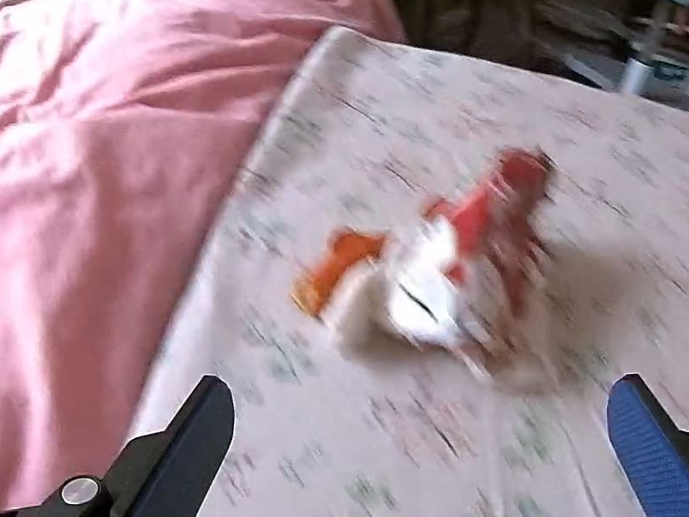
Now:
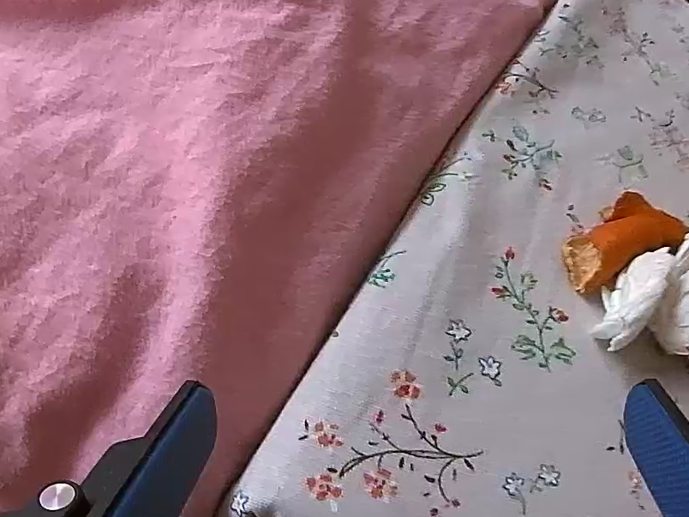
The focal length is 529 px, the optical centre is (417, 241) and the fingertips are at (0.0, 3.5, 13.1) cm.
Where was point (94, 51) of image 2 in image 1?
out of view
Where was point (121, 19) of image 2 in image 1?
out of view
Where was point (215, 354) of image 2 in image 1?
[66, 434]
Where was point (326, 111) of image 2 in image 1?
[98, 258]
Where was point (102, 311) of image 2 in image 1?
out of view
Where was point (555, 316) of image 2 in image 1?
[298, 342]
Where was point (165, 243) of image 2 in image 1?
[22, 373]
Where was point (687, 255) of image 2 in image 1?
[396, 256]
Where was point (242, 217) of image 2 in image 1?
[61, 342]
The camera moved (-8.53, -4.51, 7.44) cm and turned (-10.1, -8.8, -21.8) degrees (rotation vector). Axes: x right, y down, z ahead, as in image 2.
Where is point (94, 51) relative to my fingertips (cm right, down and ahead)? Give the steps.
Same point in image 1: out of view, so can't triangulate
Depth ~ 17.5 cm
Right of the camera ~ -13.1 cm
Down from the camera ~ -7.7 cm
From the fingertips = (right, down, depth) - fingertips = (-13.1, -7.7, 17.5) - (0.0, 3.5, 13.1) = (-13.1, -11.2, 4.4) cm
Between the fingers? no
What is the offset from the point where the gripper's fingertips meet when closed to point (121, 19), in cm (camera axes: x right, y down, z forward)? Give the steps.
Same point in image 1: out of view, so can't triangulate
Depth ~ 18.1 cm
Right of the camera ~ -12.3 cm
Down from the camera ~ -9.2 cm
From the fingertips = (right, down, depth) - fingertips = (-12.3, -9.2, 18.1) - (0.0, 3.5, 13.1) = (-12.3, -12.7, 5.0) cm
Between the fingers? no
